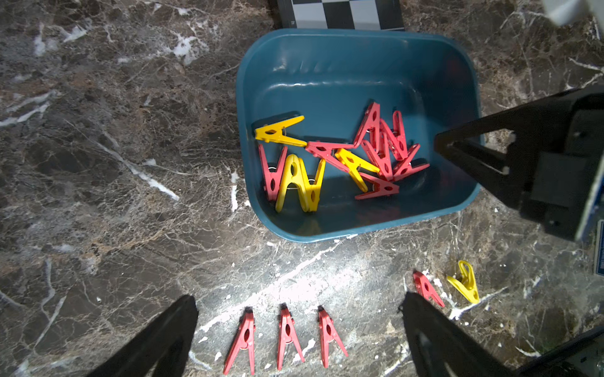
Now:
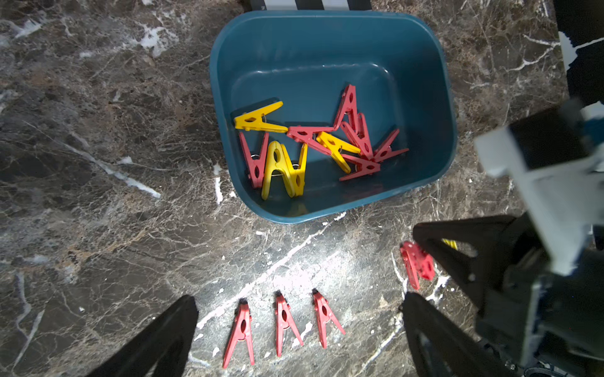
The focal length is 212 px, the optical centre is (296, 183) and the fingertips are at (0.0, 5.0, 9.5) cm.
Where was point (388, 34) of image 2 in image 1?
[417, 54]
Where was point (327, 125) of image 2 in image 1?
[347, 142]
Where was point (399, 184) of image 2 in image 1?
[418, 212]
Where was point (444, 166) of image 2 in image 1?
[469, 195]
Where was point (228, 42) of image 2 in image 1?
[257, 56]
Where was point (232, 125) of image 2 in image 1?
[252, 136]
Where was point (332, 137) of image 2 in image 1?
[352, 154]
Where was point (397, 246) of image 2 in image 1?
[410, 271]
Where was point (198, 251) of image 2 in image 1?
[209, 256]
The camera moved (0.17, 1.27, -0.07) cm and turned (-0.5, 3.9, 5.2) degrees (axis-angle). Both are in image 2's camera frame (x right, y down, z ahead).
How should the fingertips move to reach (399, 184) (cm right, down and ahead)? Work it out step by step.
Same point in image 1: (418, 212)
Lens distortion: small, but non-square pixels can throw off triangulation
Estimated depth ≈ 21.8 cm
Right of the camera = (x - centre x) * depth / focal length = (399 - 296) * 21.8 / 212 = 10.6 cm
Down from the camera = (y - centre y) * depth / focal length = (184 - 183) * 21.8 / 212 = 0.1 cm
From the fingertips = (right, down, depth) - fingertips = (10.6, 0.1, 21.8) - (0.0, 5.0, 9.5) = (10.6, -4.9, 12.3) cm
If I closed now, would that point be between the fingertips? no
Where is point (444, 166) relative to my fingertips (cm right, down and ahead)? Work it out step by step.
Same point in image 1: (469, 195)
Lens distortion: small, but non-square pixels can throw off triangulation
Estimated depth ≈ 22.6 cm
Right of the camera = (x - centre x) * depth / focal length = (444 - 296) * 22.6 / 212 = 15.8 cm
Down from the camera = (y - centre y) * depth / focal length = (166 - 183) * 22.6 / 212 = -1.8 cm
From the fingertips = (right, down, depth) - fingertips = (15.8, -1.8, 22.6) - (0.0, 5.0, 9.5) = (15.8, -6.8, 13.1) cm
If I closed now, would that point be between the fingertips? no
